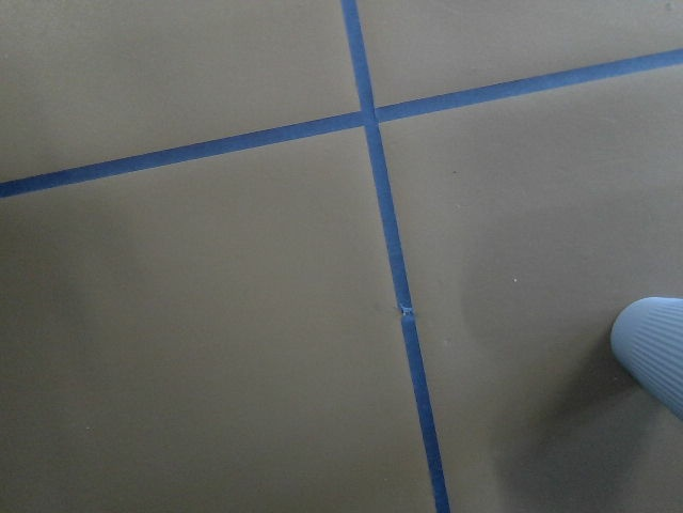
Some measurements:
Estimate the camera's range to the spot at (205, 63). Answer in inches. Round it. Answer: 13 in.
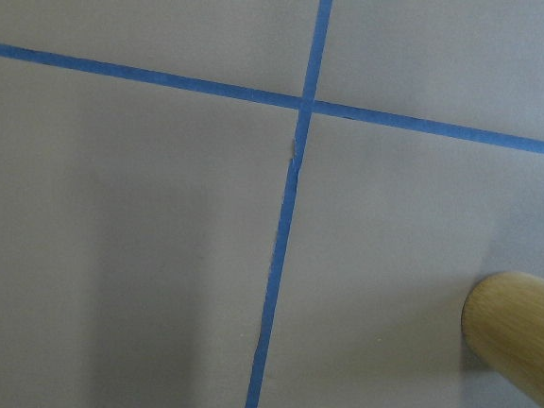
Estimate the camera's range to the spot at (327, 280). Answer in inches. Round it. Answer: 14 in.
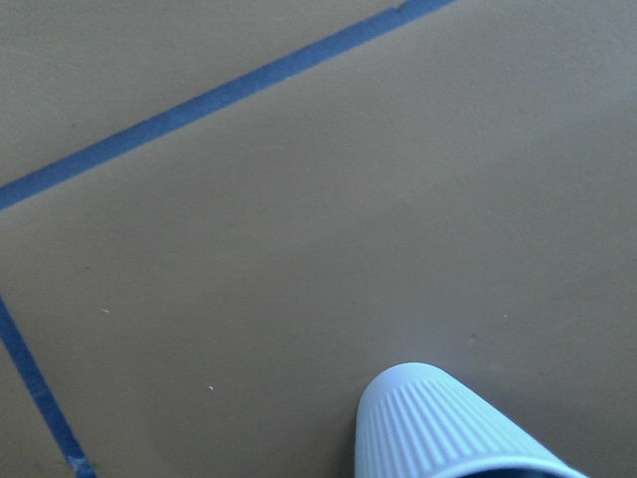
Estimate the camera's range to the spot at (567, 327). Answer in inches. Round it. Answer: 9 in.
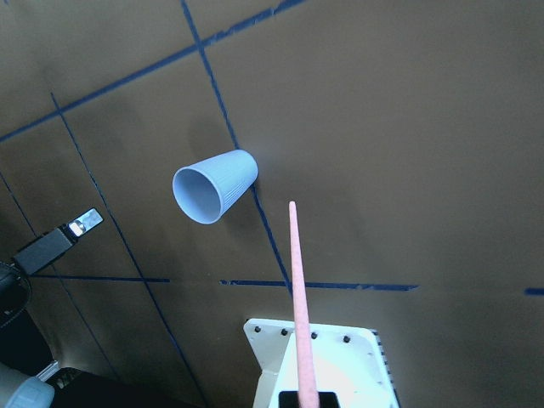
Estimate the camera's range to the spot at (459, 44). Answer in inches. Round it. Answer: 15 in.
